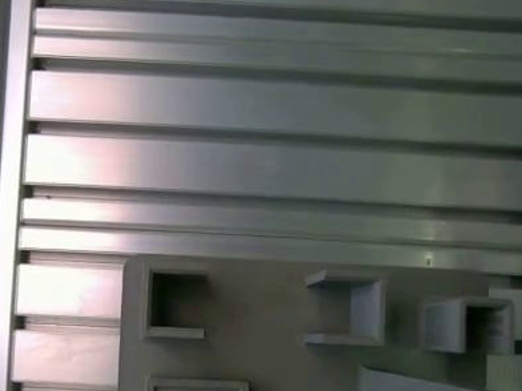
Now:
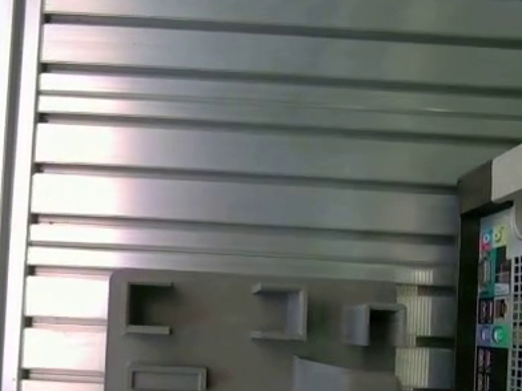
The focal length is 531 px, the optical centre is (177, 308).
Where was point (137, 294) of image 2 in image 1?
[161, 287]
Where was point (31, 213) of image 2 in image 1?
[23, 185]
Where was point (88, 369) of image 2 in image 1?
[97, 382]
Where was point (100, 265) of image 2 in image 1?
[110, 250]
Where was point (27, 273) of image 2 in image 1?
[19, 260]
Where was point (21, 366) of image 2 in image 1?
[12, 378]
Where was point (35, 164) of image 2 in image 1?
[29, 122]
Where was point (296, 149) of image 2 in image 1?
[358, 104]
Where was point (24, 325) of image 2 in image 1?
[15, 326]
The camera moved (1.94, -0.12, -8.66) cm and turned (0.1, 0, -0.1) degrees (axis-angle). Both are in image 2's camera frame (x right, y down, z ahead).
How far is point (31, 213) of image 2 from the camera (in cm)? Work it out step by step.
In image 1: (23, 185)
Lens distortion: small
Corrected for the turn = (23, 185) rotated by (-0.1, 0, 0.1) degrees = (23, 186)
Shift in y = 186 − 213 = -27 px
Pixels from centre = 186 − 308 = -122 px
Depth = (focal length × move down − pixels from centre × move ahead) ÷ shift = (531 × (-0.12) − (-122) × (-8.66)) ÷ (-27) = (-63.72 − 1056.52) ÷ (-27) = -1120.24 ÷ (-27) = 41.5 cm
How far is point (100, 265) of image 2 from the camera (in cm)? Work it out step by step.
In image 1: (110, 250)
Lens distortion: small
Corrected for the turn = (110, 250) rotated by (-0.1, 0, 0.1) degrees = (110, 251)
Shift in y = 251 − 265 = -14 px
Pixels from centre = 251 − 308 = -57 px
Depth = (focal length × move down − pixels from centre × move ahead) ÷ shift = (531 × (-0.12) − (-57) × (-8.66)) ÷ (-14) = (-63.72 − 493.62) ÷ (-14) = -557.34 ÷ (-14) = 39.8 cm
